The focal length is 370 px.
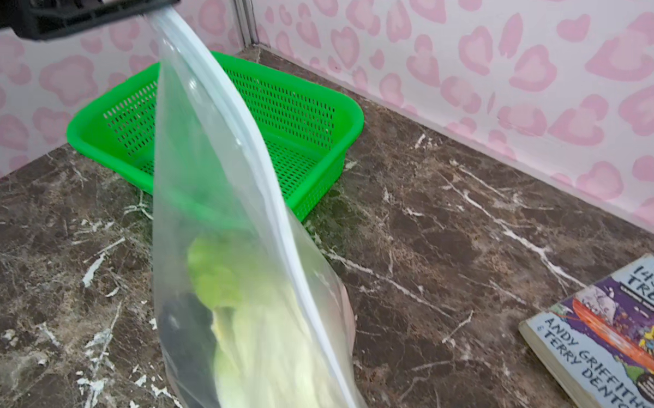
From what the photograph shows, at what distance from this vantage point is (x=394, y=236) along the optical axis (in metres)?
0.50

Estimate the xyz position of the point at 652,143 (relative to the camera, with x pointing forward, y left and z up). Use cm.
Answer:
(45.3, -41.9, 7.3)

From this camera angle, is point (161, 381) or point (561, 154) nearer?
point (161, 381)

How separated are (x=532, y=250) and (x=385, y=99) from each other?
377 millimetres

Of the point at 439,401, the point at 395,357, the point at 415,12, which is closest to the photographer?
the point at 439,401

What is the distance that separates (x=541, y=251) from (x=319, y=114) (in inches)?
14.28

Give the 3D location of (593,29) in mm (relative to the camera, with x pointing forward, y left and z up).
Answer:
(444, -326, 198)

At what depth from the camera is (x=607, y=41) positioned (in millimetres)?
439

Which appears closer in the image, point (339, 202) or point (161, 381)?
point (161, 381)

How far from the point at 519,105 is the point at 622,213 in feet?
0.67

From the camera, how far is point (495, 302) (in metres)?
0.42

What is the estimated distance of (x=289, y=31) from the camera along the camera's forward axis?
829mm

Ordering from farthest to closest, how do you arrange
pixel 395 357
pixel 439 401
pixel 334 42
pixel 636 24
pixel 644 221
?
pixel 334 42, pixel 644 221, pixel 636 24, pixel 395 357, pixel 439 401

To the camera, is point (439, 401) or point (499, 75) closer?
point (439, 401)

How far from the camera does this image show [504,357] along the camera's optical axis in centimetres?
37.6

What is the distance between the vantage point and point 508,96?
21.96 inches

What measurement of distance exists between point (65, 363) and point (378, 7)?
25.58 inches

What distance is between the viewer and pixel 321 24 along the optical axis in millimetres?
753

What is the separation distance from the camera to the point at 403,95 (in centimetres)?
69.8

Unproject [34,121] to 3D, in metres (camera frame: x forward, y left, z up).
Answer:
(0.699, 0.515, 0.134)

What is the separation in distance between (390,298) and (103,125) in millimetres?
485

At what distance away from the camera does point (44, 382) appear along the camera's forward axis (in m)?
0.40

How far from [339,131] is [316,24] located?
12.20 inches
